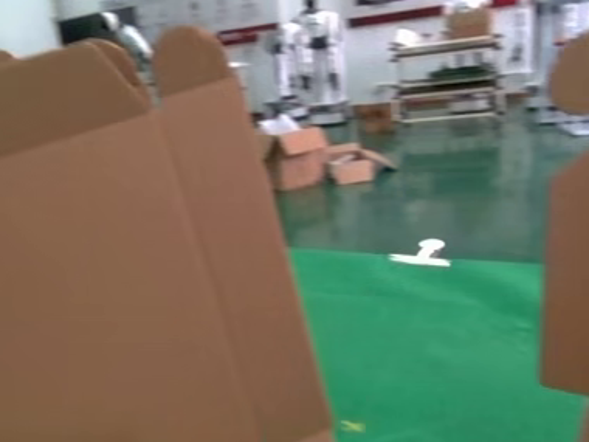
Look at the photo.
What depth does the camera see the surface at (67, 177) at? Use a full sentence.
=> Seen from the camera, the surface at (67, 177) lies at a depth of 32.7cm.
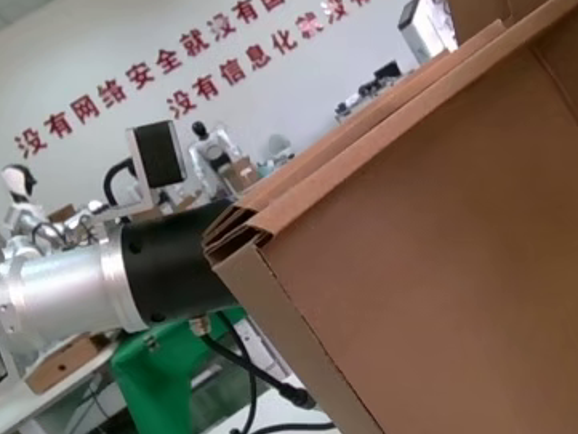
What depth does the camera see the surface at (5, 90) at? Use a full sentence.
=> Seen from the camera, the surface at (5, 90) lies at a depth of 698.1cm.
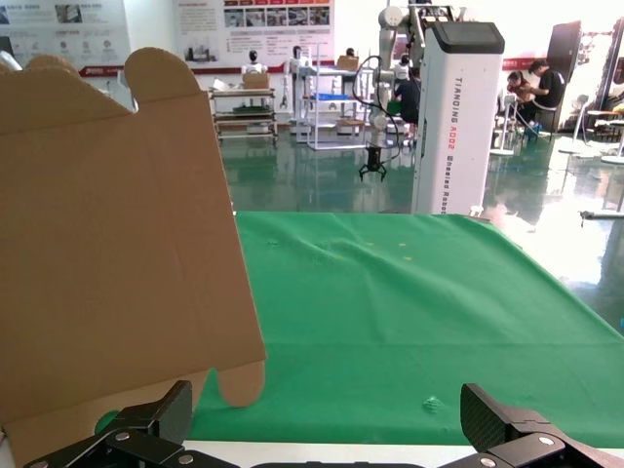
What depth does the camera see the surface at (101, 296) at? Use a full sentence.
=> Seen from the camera, the surface at (101, 296) lies at a depth of 29.6cm.
